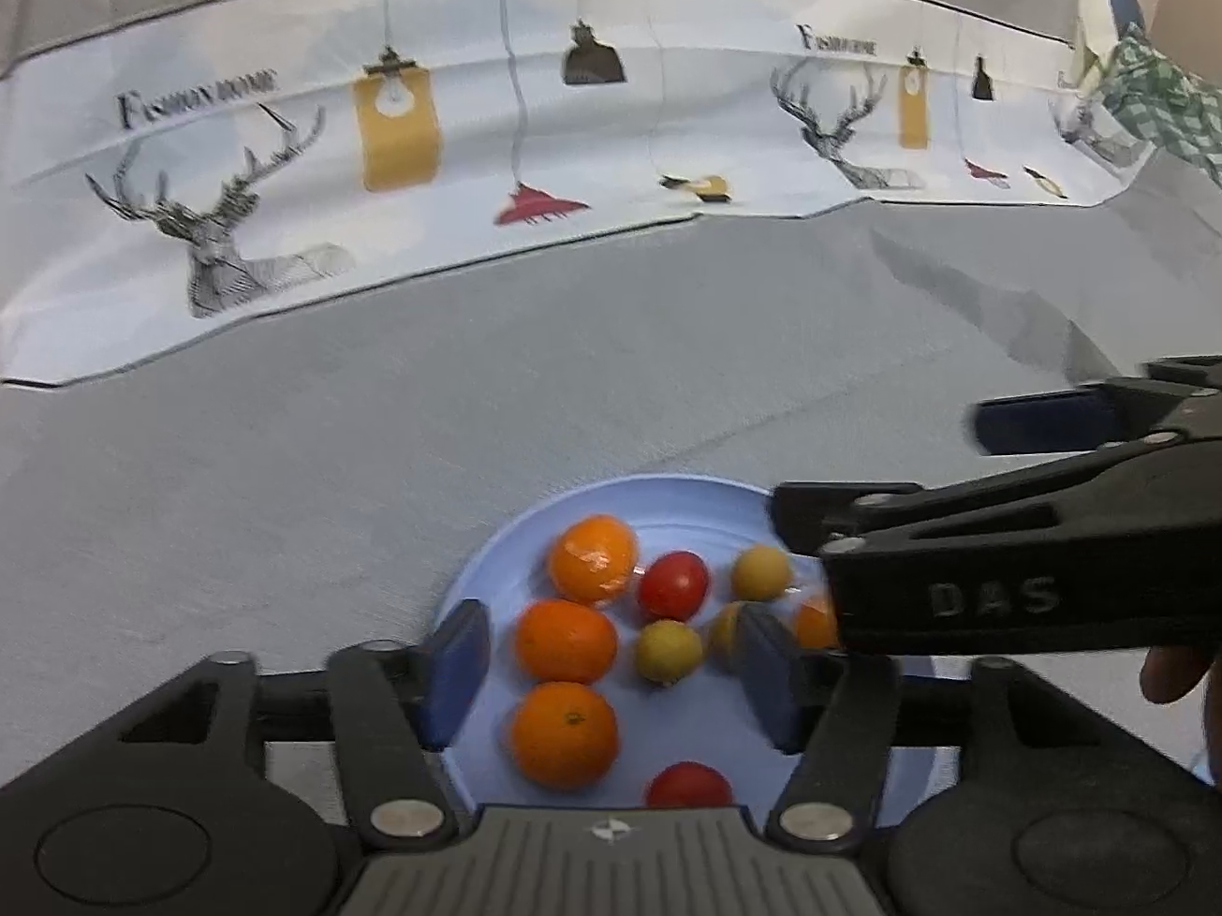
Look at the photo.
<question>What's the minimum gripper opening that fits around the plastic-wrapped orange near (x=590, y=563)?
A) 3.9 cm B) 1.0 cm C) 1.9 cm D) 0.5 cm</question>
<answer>A) 3.9 cm</answer>
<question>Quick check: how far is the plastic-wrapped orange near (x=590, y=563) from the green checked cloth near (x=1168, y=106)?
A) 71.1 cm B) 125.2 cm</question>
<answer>B) 125.2 cm</answer>
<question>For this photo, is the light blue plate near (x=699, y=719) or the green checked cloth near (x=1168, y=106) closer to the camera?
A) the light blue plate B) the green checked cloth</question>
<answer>A) the light blue plate</answer>
